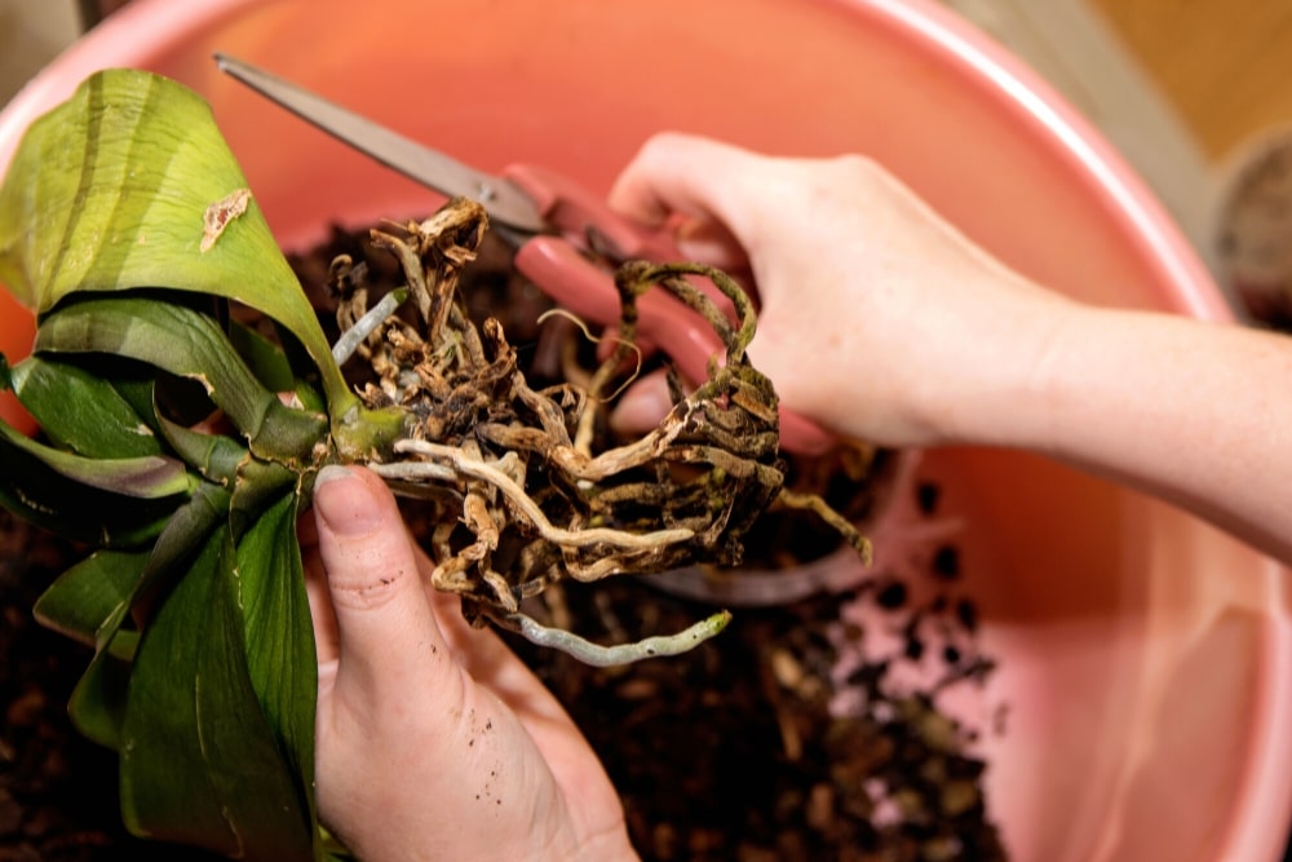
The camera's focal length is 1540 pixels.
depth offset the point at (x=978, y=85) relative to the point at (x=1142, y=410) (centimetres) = 7.1
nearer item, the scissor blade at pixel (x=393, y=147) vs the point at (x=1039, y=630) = scissor blade at pixel (x=393, y=147)
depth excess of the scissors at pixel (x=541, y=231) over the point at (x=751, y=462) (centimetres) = 9.8
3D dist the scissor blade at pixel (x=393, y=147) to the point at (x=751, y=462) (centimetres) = 14.4
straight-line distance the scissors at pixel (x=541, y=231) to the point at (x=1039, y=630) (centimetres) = 25.2
